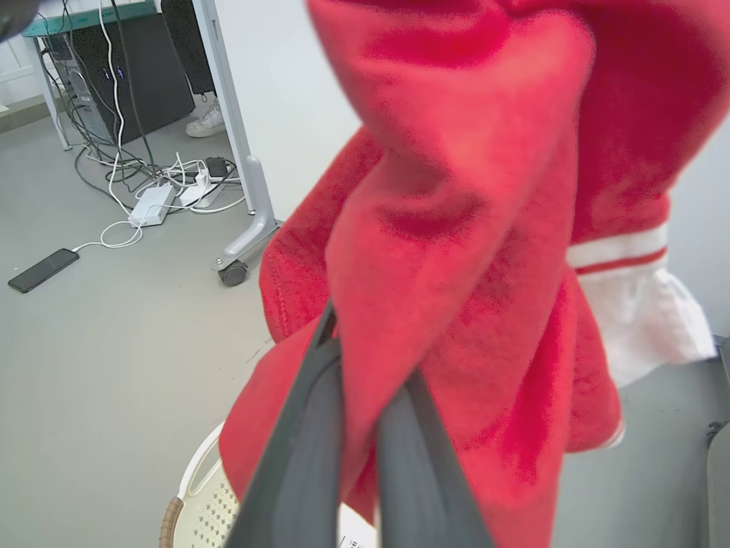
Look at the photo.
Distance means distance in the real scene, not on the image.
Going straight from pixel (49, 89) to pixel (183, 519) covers 1.825 meters.
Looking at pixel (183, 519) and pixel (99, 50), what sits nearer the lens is pixel (183, 519).
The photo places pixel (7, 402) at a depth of 0.666 meters.
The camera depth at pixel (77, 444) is 0.598 meters.
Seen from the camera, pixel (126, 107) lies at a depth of 1.513 meters.
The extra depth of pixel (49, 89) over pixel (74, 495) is 0.906 meters.
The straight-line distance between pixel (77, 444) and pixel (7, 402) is 0.210 meters.
